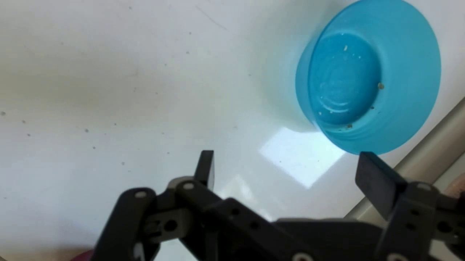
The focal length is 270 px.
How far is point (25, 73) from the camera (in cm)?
19.6
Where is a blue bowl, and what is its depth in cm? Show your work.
Position in the image: (368, 75)
Opposite edges: (325, 27), (422, 124)
Size in pixels = √((422 - 325)² + (124 - 27)²) = 137 px
Real size ≈ 12.5 cm
Distance from the camera = focal length × real size / size in pixels = 270 × 12.5 / 137 = 24.6 cm
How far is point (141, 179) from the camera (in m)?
0.226
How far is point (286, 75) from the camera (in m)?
0.240
